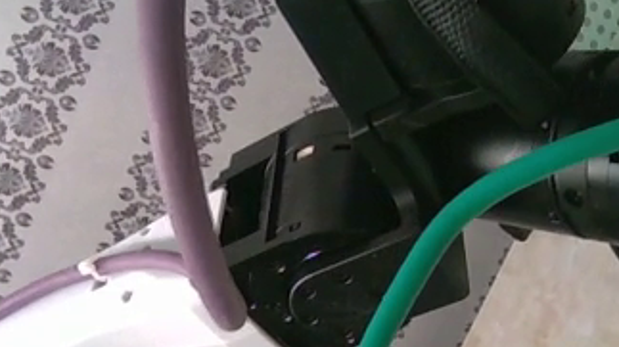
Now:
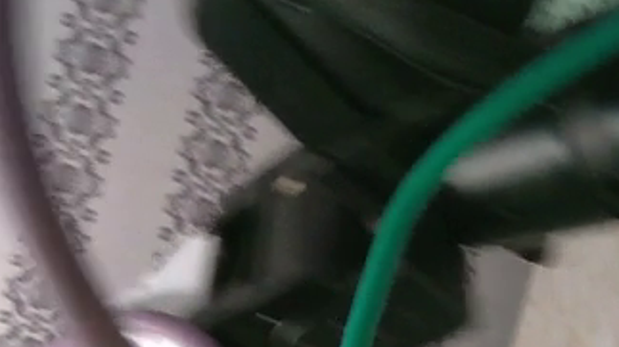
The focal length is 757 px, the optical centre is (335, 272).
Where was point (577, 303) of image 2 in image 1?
[559, 281]
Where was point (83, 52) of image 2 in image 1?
out of view
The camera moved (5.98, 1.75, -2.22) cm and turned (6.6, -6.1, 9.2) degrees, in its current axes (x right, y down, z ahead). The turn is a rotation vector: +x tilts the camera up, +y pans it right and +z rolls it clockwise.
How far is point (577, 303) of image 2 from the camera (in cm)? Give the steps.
Match in image 1: (559, 281)
Lens distortion: small
Corrected for the turn = (559, 281) rotated by (-6.6, 6.1, -9.2) degrees = (657, 326)
Disparity in x = 657 - 577 = 80 px
Pixels from centre = 657 - 335 = 322 px
Depth = (focal length × move right - pixels from centre × move ahead) / disparity = (757 × 5.98 - 322 × (-2.22)) / 80 = (4526.86 - (-714.84)) / 80 = 5241.7 / 80 = 65.5 cm
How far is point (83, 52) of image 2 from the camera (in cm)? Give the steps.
Match in image 1: out of view, so can't triangulate
Estimated depth ≈ 72.5 cm
